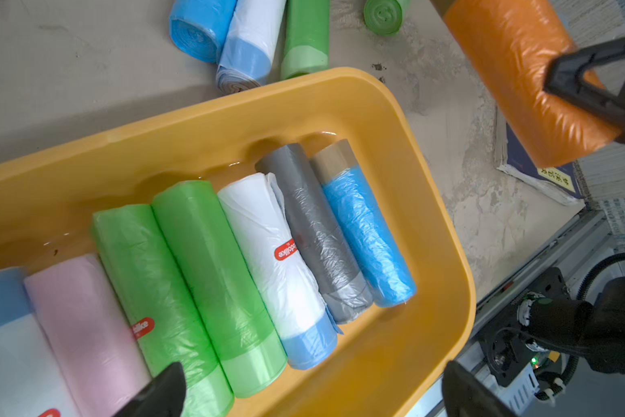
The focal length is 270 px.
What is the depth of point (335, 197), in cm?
24.5
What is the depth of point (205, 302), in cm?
19.1
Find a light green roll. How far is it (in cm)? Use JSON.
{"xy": [305, 59], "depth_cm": 25.4}
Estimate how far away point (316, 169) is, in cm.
24.6
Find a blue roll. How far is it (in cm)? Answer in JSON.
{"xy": [205, 2], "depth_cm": 22.5}
